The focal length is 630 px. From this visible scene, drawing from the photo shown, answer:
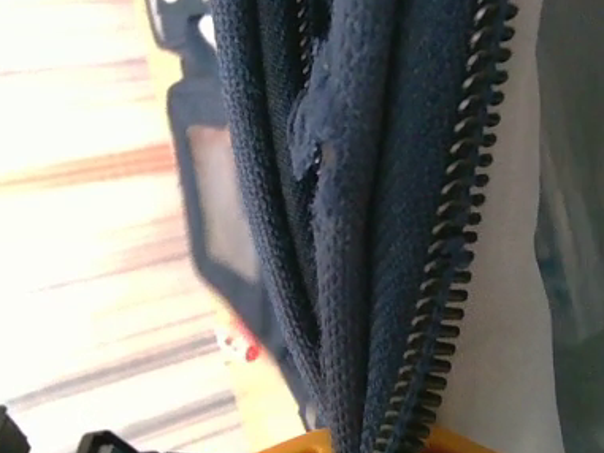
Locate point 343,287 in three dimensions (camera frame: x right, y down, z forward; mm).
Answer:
(4, 6, 63)

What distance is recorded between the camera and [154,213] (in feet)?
2.400

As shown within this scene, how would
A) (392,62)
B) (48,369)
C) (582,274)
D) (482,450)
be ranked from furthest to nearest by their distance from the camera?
1. (48,369)
2. (582,274)
3. (482,450)
4. (392,62)

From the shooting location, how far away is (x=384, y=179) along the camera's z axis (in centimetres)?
6.0

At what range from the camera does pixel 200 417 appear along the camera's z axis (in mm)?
728

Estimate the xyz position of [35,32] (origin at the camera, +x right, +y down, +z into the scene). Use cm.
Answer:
(-28.5, -20.9, 70.3)

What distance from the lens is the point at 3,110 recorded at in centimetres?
68.4

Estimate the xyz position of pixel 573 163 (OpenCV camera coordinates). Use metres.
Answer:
(0.088, -0.020, 0.194)

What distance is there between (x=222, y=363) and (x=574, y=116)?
612mm

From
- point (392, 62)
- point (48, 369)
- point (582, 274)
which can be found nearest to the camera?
point (392, 62)

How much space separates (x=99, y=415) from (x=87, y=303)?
12.1 centimetres

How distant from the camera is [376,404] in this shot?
2.48 inches

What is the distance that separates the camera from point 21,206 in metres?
0.682

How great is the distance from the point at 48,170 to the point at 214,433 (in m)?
0.346

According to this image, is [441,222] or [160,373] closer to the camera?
[441,222]

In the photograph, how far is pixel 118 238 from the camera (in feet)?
2.343

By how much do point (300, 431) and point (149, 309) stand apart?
274 mm

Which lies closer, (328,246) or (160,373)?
(328,246)

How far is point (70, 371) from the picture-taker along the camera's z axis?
2.243 feet

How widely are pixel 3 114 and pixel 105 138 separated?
10.1cm

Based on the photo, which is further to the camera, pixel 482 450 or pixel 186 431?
pixel 186 431

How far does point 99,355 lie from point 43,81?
0.989ft

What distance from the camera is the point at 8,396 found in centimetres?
66.0
